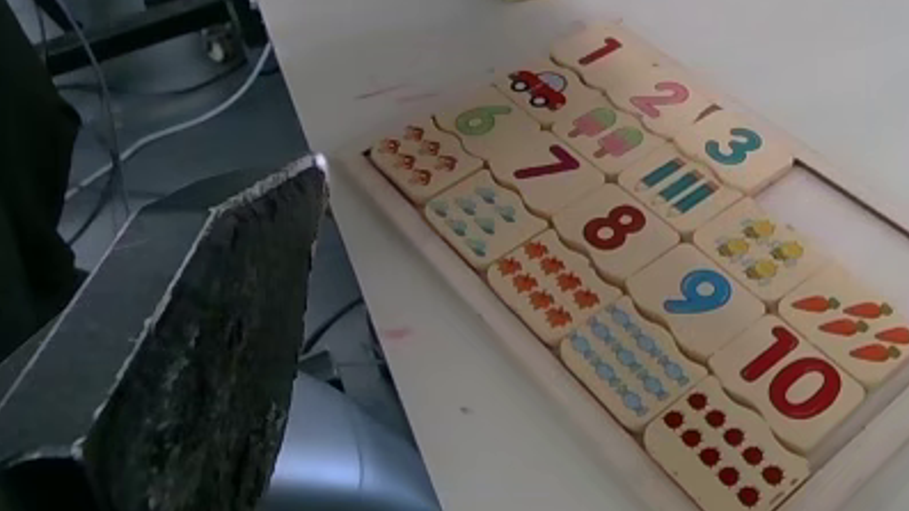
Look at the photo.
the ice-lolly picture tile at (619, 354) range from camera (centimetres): 25
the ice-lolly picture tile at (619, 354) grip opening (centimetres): 3
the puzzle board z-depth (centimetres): 25
